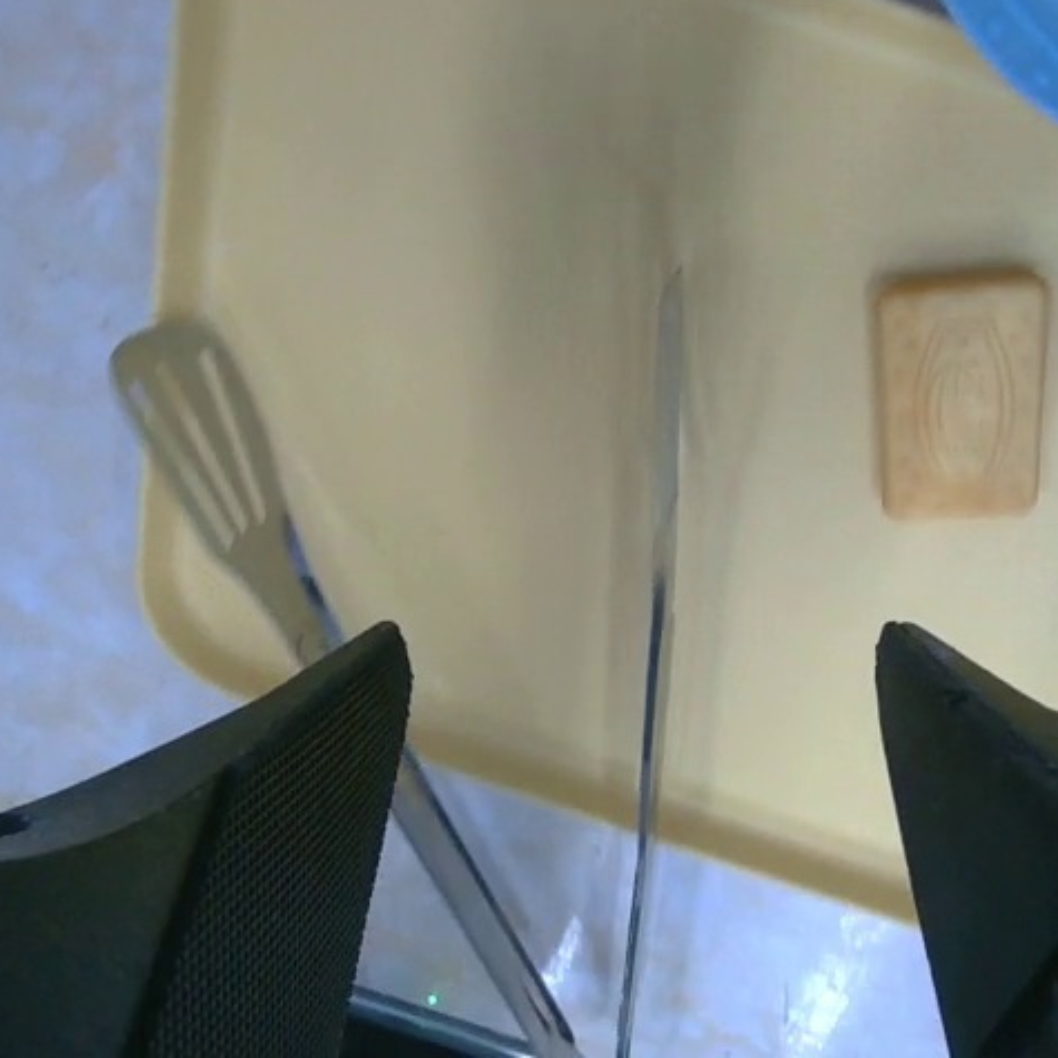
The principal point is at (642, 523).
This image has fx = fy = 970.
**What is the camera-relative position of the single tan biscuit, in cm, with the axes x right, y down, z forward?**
(7.3, -3.0, 21.8)

